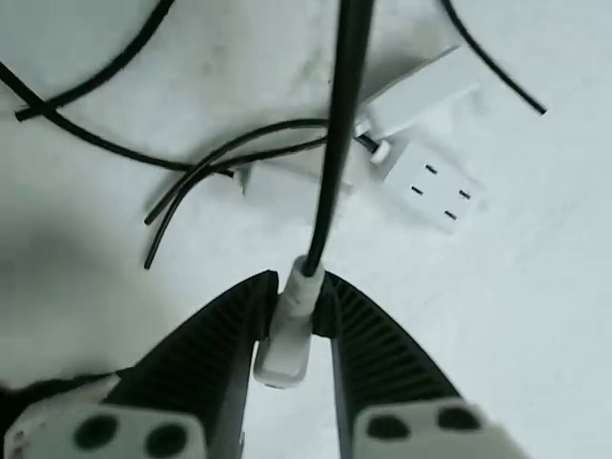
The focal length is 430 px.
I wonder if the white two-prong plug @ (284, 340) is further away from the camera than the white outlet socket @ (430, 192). no
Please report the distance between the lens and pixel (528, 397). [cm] 27.6 cm
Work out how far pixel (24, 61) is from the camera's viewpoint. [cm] 18.7 cm
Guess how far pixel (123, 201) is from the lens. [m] 0.207 m
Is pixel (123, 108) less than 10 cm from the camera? no
